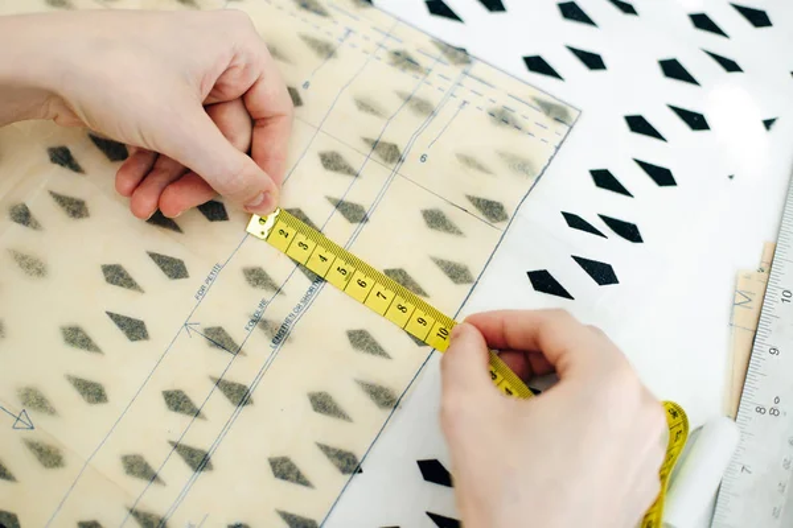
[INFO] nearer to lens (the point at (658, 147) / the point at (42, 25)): the point at (42, 25)
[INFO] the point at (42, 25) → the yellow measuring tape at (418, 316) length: 7.3 inches
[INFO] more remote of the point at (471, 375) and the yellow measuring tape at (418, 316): the yellow measuring tape at (418, 316)
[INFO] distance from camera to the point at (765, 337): 15.5 inches
